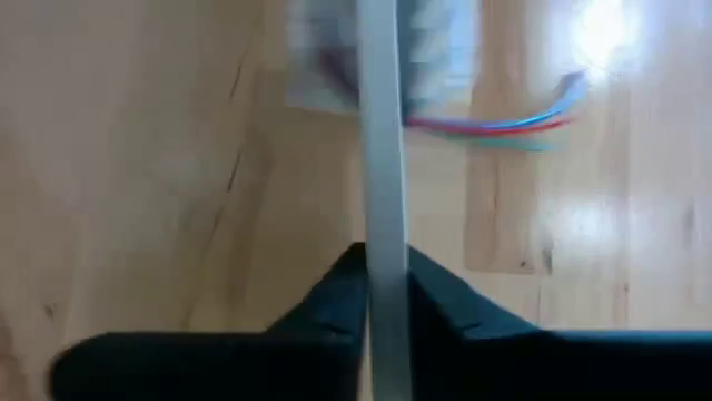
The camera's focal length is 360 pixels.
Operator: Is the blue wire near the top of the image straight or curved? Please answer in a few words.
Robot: Curved towards its end
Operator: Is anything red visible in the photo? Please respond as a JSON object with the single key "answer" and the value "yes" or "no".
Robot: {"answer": "yes"}
Operator: camera to the strip seen at [379, 167] longer than camera to the spot at [115, 28]? Return a boolean.
Robot: false
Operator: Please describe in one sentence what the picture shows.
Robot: A blurry view from above a wooden surface shows a long pale strip running down the middle between dark gripper parts, with a whitish object and several coloured wires behind it.
